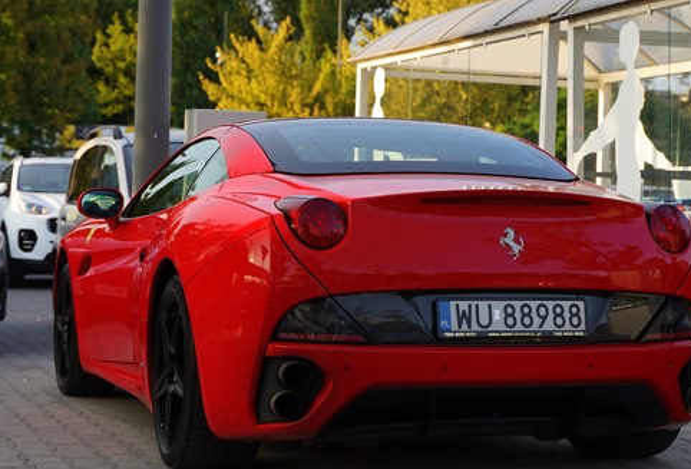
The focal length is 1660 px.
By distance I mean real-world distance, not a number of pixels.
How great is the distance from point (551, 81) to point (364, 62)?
634 centimetres

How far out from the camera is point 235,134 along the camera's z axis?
6833 millimetres

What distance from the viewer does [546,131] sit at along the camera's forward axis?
1683 cm

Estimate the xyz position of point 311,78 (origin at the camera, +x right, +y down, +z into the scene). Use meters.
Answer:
(-1.19, -5.52, 58.63)

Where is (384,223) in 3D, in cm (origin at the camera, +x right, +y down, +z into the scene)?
(13, -4, 559)

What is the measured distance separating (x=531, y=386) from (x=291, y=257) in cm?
94

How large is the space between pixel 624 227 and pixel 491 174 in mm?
653

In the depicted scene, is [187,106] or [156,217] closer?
[156,217]

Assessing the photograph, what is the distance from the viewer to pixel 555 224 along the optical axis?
228 inches

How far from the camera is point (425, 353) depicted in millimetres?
5492

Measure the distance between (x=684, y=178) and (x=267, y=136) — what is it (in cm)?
793

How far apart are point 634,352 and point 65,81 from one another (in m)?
34.5

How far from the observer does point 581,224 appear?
5.82 m

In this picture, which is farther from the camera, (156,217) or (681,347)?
(156,217)

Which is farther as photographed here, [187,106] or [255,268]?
[187,106]

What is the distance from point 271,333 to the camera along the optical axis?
18.2 ft

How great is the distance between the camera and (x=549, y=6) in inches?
627

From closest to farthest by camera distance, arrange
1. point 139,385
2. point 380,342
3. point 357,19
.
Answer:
1. point 380,342
2. point 139,385
3. point 357,19

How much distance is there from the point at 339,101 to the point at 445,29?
37.8 m

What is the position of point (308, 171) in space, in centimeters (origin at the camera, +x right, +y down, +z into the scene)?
(-14, -23, 618)

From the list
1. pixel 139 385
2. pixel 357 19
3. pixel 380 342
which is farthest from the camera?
pixel 357 19

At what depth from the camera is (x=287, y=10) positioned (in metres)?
77.7

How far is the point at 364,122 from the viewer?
23.0 feet
